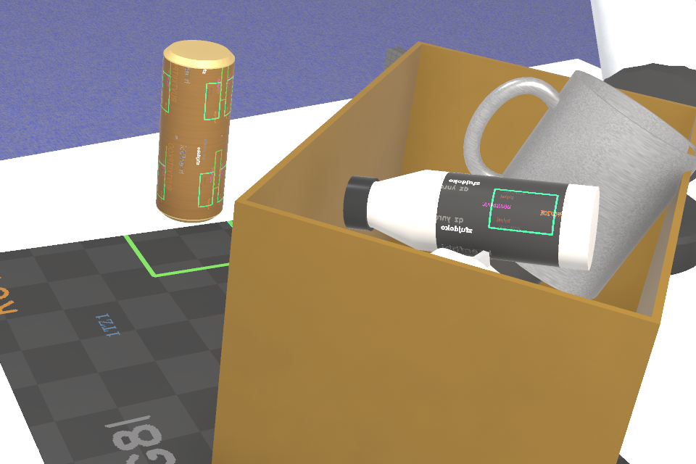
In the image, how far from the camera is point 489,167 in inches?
30.49

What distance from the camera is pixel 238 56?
3.225 meters

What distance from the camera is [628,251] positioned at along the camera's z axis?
63.4cm

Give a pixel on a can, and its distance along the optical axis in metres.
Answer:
(193, 130), 0.797 metres

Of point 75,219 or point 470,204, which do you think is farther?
point 75,219

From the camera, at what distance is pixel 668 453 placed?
0.657 metres

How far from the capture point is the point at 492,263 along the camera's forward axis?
70.9cm

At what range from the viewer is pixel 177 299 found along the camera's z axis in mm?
736

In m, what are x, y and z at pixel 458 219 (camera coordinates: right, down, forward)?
(0.058, -0.007, 0.561)

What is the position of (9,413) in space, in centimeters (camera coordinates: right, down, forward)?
(-19.4, 10.4, 61.1)

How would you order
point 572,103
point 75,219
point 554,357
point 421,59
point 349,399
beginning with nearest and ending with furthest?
1. point 554,357
2. point 349,399
3. point 572,103
4. point 421,59
5. point 75,219

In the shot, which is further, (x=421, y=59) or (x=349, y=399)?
(x=421, y=59)

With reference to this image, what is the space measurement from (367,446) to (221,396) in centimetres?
8.1

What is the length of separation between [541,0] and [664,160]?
382.5 centimetres

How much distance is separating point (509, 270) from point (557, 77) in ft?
0.453

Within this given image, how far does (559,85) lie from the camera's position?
732mm

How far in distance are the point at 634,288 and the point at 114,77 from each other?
238.3 cm

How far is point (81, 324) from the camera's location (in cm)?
69.6
